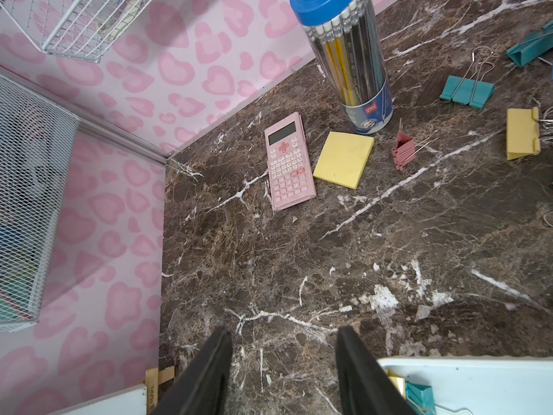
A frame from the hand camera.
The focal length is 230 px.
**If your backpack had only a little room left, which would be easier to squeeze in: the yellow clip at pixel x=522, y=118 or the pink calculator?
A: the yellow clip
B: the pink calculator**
A

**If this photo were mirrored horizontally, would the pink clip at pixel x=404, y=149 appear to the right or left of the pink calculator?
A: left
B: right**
A

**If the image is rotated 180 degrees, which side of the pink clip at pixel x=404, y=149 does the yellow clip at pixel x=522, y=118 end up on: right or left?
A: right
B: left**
B

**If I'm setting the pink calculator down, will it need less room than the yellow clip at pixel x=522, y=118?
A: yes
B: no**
B

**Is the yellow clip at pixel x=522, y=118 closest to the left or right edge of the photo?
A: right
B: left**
A

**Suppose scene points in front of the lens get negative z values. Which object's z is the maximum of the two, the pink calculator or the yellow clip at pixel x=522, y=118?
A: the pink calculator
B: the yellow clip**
B

